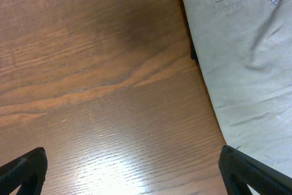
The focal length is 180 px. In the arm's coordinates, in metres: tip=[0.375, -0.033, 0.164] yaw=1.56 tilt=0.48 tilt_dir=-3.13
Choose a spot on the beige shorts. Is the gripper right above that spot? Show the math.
Beige shorts: pixel (252, 71)
Spot straight below the gripper: (133, 125)
Offset right in the image ~ 0.156 m
Offset up in the image ~ 0.076 m
Image right, in the arm's axes = (cos(yaw), sin(yaw)) = (cos(1.56), sin(1.56)) = (0.011, 1.000)
Image up, in the arm's axes = (-sin(yaw), cos(yaw)) = (-1.000, 0.011)
Move = offset right * image right + offset up * image up = 0.156 * (0.011, 1.000) + 0.076 * (-1.000, 0.011) = (-0.074, 0.157) m
Target = tip + move = (0.375, -0.033) + (-0.074, 0.157) = (0.301, 0.124) m
Length of the move = sqrt((-0.074)**2 + 0.157**2) = 0.174 m
Lined up (within 0.02 m)? 0.174 >= 0.02, so no
